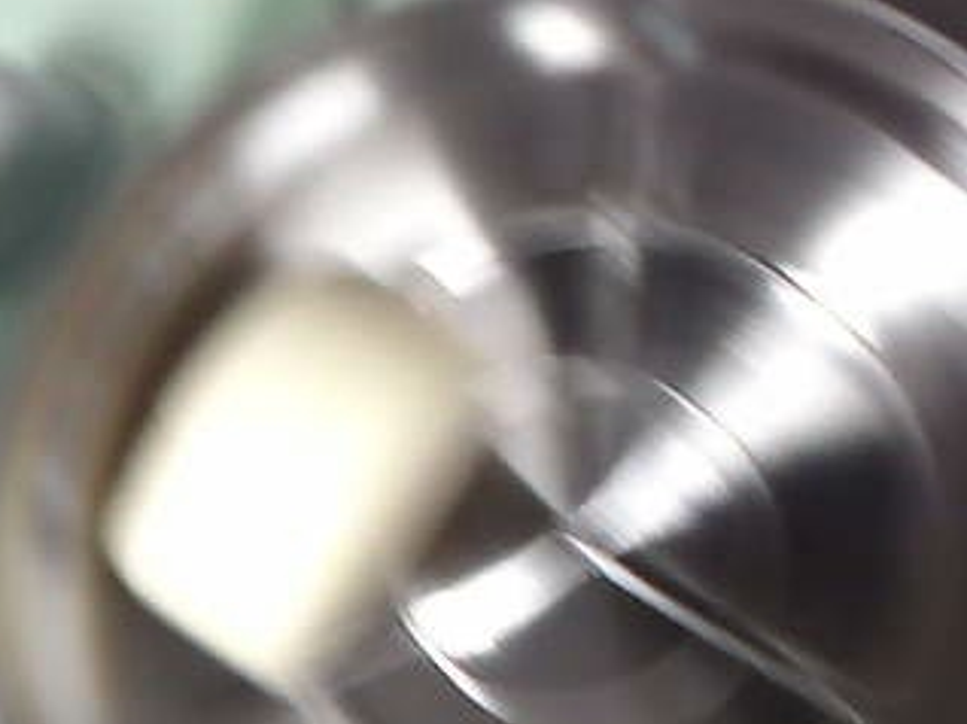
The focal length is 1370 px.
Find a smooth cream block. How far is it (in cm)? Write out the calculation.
Position in the image: (302, 454)
Edges: (181, 628), (406, 303)
Span in the image = √((406 − 181)² + (628 − 303)²) = 395 px
Real span ≈ 5.6 cm
Distance = focal length × real span ÷ span in the image = 1370 × 5.6 ÷ 395 = 19.4 cm
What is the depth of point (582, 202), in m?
0.205
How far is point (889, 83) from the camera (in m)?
0.164
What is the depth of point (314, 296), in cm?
18.8
